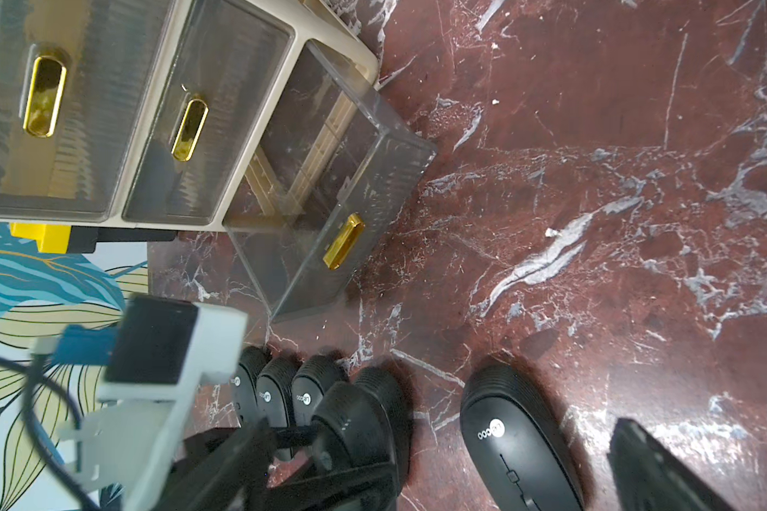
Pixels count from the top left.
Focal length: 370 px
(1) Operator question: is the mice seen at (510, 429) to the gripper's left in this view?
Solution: Nope
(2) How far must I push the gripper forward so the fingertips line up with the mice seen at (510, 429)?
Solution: 0.088 meters
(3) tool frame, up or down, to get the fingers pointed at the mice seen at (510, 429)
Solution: Down
